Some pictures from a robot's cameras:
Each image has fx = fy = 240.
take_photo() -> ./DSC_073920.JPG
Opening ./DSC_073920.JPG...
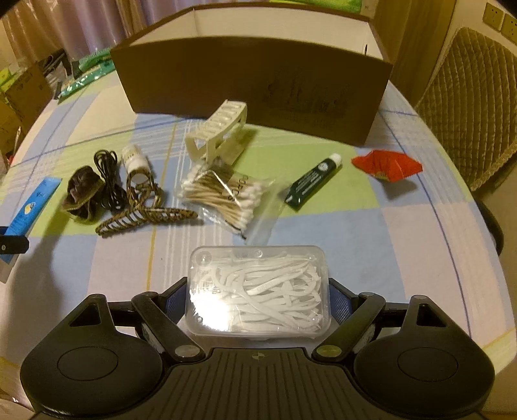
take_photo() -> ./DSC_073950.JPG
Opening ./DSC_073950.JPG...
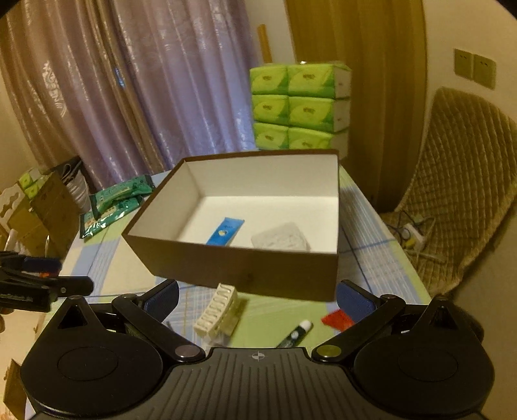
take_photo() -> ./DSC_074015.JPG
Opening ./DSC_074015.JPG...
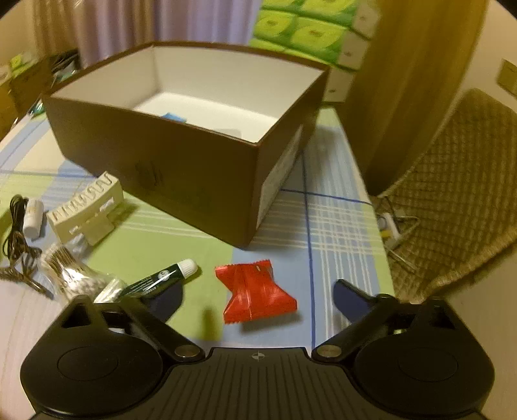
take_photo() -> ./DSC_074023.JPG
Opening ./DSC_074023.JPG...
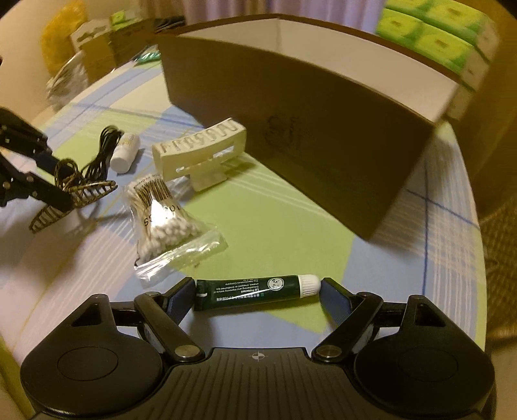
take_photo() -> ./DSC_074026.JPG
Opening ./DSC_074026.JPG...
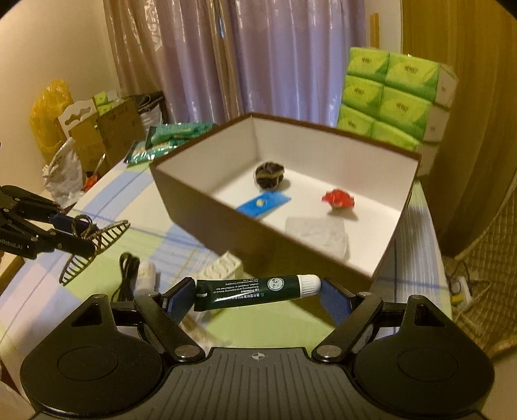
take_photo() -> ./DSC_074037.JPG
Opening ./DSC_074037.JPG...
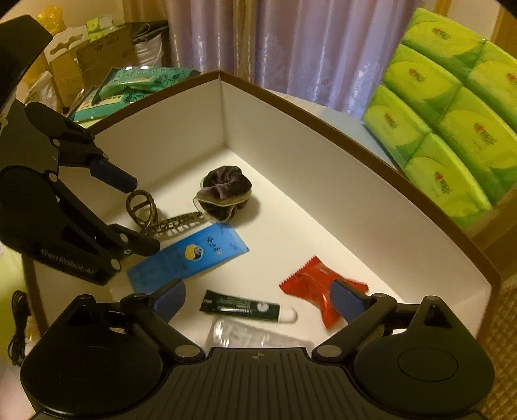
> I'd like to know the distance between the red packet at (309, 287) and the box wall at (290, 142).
Roughly 13.2 centimetres
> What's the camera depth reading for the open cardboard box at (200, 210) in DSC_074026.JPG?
Roughly 28.7 centimetres
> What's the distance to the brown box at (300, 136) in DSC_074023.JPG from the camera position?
Roughly 17.2 centimetres
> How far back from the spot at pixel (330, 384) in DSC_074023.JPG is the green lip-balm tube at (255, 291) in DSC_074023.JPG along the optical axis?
Roughly 8.5 centimetres
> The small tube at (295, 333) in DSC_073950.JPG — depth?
Roughly 29.3 centimetres
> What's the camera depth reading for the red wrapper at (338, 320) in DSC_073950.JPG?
Roughly 29.9 centimetres
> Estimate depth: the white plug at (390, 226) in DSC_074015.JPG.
Roughly 63.1 centimetres
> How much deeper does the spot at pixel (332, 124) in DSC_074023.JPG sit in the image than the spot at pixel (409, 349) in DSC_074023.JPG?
Roughly 9.2 centimetres
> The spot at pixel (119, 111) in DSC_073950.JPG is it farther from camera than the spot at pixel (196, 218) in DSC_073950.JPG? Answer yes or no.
Yes
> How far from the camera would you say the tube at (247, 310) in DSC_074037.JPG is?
Roughly 19.7 centimetres
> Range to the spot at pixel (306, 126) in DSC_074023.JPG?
Roughly 16.2 centimetres
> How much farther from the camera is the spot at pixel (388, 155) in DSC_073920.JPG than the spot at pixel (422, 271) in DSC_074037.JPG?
4.2 centimetres
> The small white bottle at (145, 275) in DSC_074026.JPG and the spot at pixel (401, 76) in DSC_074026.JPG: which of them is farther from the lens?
The spot at pixel (401, 76) in DSC_074026.JPG
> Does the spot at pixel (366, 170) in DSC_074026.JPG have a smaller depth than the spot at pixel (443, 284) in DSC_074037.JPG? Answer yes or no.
No
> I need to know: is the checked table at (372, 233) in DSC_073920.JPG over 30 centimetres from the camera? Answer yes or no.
No
